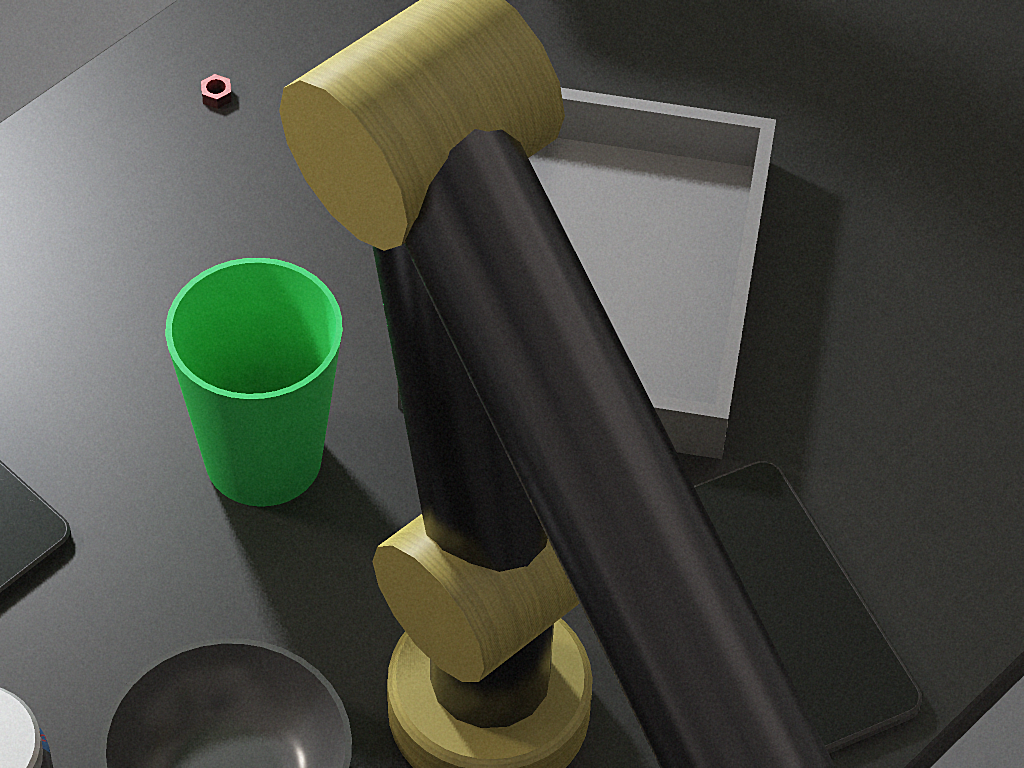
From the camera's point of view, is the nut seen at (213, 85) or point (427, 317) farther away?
the nut seen at (213, 85)

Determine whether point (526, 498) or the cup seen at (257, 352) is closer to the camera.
point (526, 498)

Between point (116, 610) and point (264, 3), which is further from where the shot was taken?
point (264, 3)

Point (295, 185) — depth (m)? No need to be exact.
approximately 1.6 m

